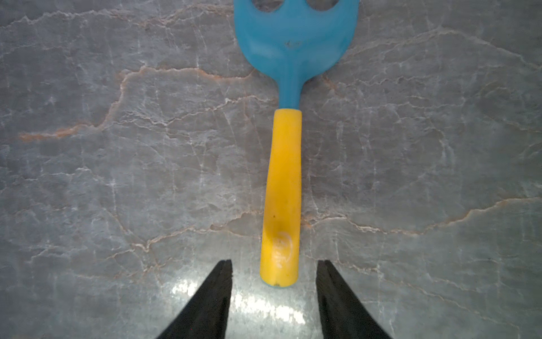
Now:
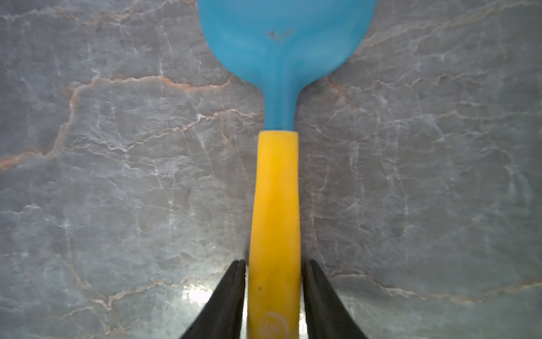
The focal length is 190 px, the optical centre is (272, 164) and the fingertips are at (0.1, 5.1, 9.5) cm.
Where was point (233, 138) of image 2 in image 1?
[252, 117]
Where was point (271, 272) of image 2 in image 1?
[282, 204]
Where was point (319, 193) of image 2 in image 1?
[314, 158]
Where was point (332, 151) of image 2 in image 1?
[324, 128]
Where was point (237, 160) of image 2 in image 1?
[254, 133]
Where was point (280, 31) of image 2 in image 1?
[293, 41]
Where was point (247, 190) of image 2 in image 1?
[261, 156]
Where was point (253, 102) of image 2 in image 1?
[268, 91]
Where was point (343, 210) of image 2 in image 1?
[331, 171]
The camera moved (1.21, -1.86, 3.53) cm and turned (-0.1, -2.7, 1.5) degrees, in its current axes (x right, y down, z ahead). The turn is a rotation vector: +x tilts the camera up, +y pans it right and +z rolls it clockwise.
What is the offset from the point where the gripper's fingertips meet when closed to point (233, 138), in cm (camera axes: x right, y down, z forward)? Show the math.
Match in image 1: (252, 117)
Lens distortion: small
With the camera's turn undone = (252, 117) rotated by (0.1, 2.7, -1.5) degrees = (260, 117)
Disparity in x = 260 − 233 = 27 px
Pixels from centre = 260 − 272 = -12 px
Depth = (focal length × move right − pixels from centre × move ahead) ÷ disparity = (190 × 1.21 − (-12) × 3.53) ÷ 27 = (229.9 − (-42.36)) ÷ 27 = 272.26 ÷ 27 = 10.1 cm
Right of the camera = (x − centre x) × depth ÷ focal length = (233 − 272) × 10.1 ÷ 190 = -2.1 cm
Down from the camera = (y − centre y) × depth ÷ focal length = (138 − 164) × 10.1 ÷ 190 = -1.4 cm
Offset = (right, down, depth) − fingertips = (-2.1, -1.4, 10.1) − (0.1, 5.1, 9.5) = (-2.2, -6.5, 0.6) cm
Between the fingers? no
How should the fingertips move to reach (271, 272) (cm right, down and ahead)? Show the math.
Match in image 1: (282, 204)
Lens distortion: small
With the camera's turn undone = (282, 204) rotated by (0.1, 2.7, -1.5) degrees = (292, 203)
Disparity in y = 203 − 272 = -69 px
Pixels from centre = 203 − 164 = 39 px
Depth = (focal length × move down − pixels from centre × move ahead) ÷ disparity = (190 × (-1.86) − 39 × 3.53) ÷ (-69) = (-353.4 − 137.67) ÷ (-69) = -491.07 ÷ (-69) = 7.1 cm
Right of the camera ≈ 0.0 cm
Down from the camera ≈ 3.8 cm
Offset = (right, down, depth) − fingertips = (0.0, 3.8, 7.1) − (0.1, 5.1, 9.5) = (-0.1, -1.3, -2.4) cm
Between the fingers? no
